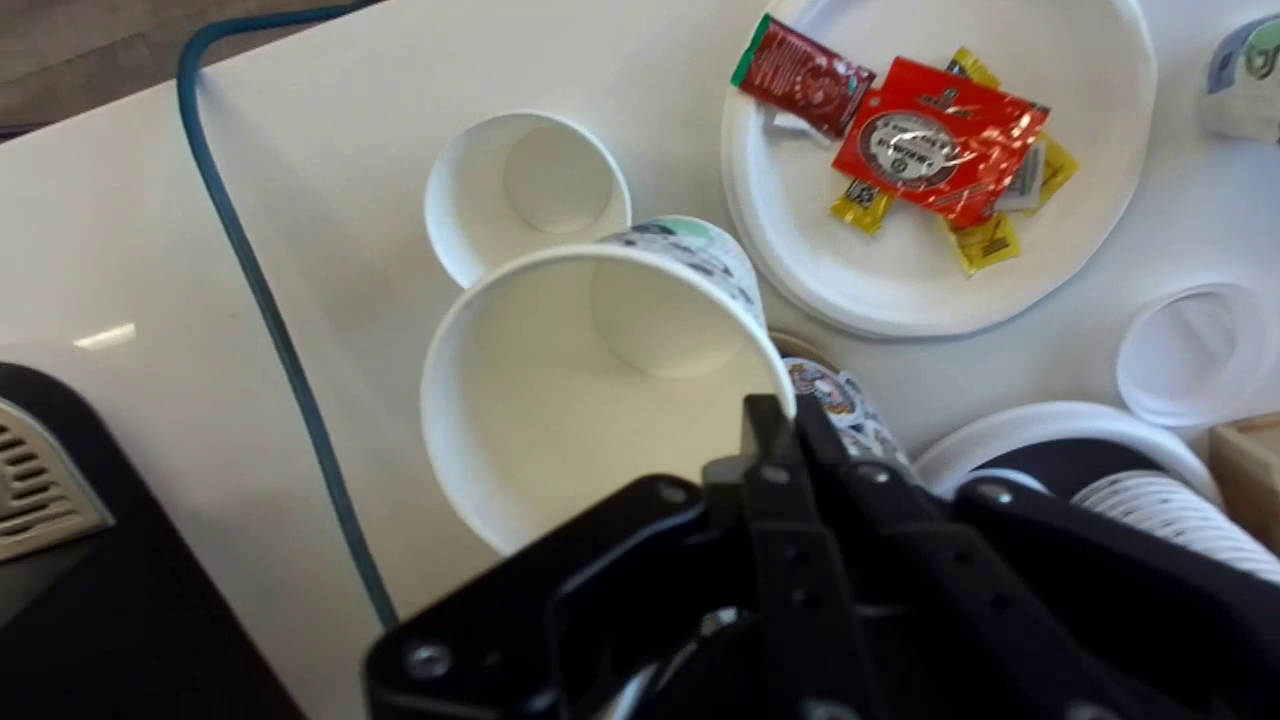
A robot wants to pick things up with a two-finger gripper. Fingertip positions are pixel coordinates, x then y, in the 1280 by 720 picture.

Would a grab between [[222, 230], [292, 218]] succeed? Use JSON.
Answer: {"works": true}

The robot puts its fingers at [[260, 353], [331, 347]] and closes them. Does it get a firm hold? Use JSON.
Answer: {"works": false, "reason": "slips"}

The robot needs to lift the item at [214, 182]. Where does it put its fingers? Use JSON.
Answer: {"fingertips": [[191, 202], [289, 196]]}

